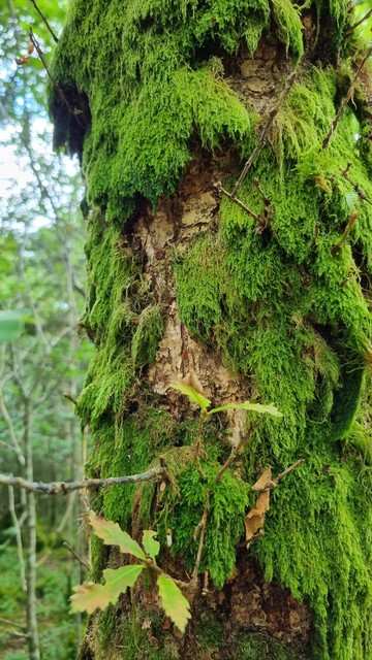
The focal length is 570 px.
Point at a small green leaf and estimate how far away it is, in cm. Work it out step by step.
Position in the image: (249, 407)
Edge pixels: (208, 410), (282, 414)
Size in the image = sqrt((282 - 208)**2 + (414 - 410)**2) = 74 px
Actual size ~ 6.1 cm
Depth = focal length * actual size / size in the image = 570 * 6.1 / 74 = 47.0 cm
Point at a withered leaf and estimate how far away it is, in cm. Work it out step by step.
Position in the image: (256, 515)
Edge pixels: (246, 539), (268, 490)
Size in the image = sqrt((268 - 246)**2 + (539 - 490)**2) = 54 px
Actual size ~ 4.9 cm
Depth = focal length * actual size / size in the image = 570 * 4.9 / 54 = 51.7 cm
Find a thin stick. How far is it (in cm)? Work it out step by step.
Position in the image: (265, 133)
Edge pixels: (233, 197), (296, 71)
Size in the image = sqrt((296 - 233)**2 + (197 - 71)**2) = 141 px
Actual size ~ 12.3 cm
Depth = focal length * actual size / size in the image = 570 * 12.3 / 141 = 49.7 cm
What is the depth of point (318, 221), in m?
0.575
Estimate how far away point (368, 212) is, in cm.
61.4
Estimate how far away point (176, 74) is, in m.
0.609
